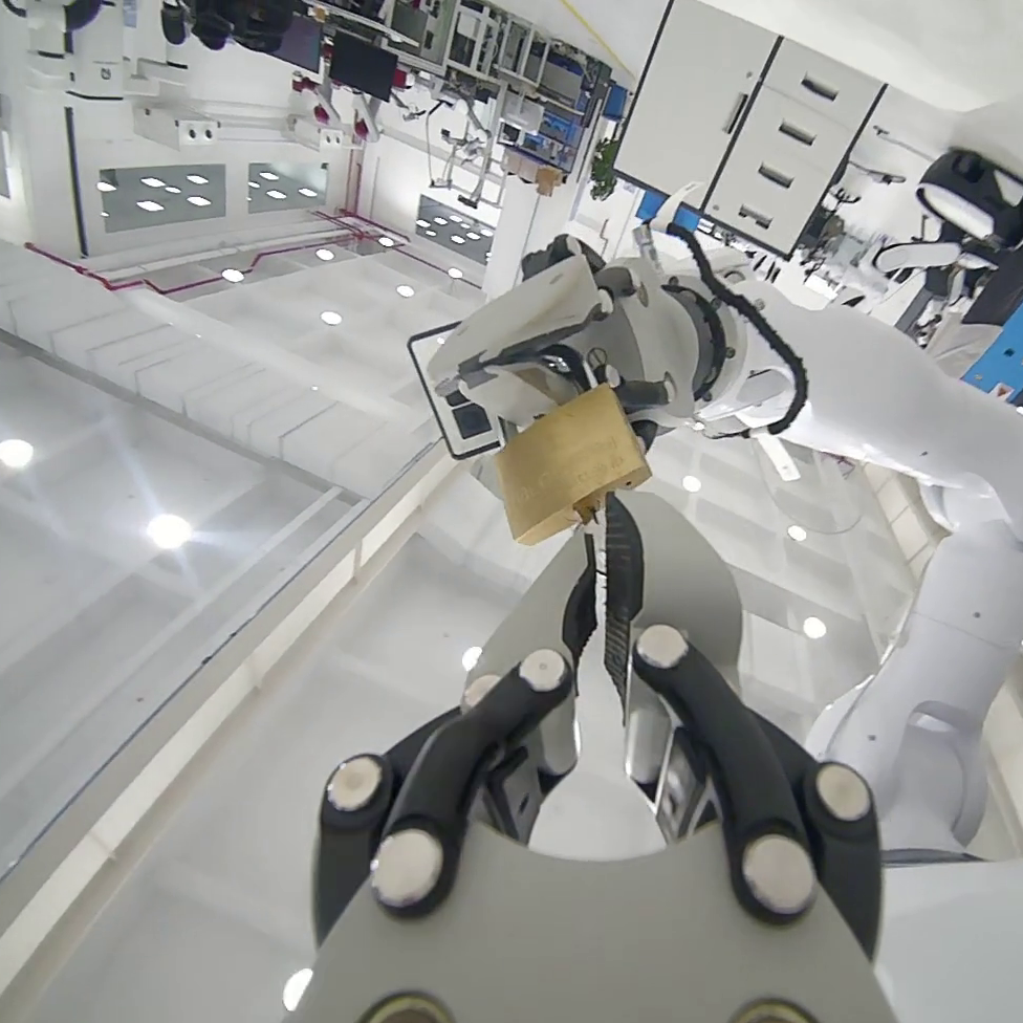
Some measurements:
**Question:** I'm about to grab the padlock. How wide is it?
**Answer:** 4.5 cm.

**Question:** Tell me the distance between the camera and the padlock.
**Answer:** 14.7 cm.

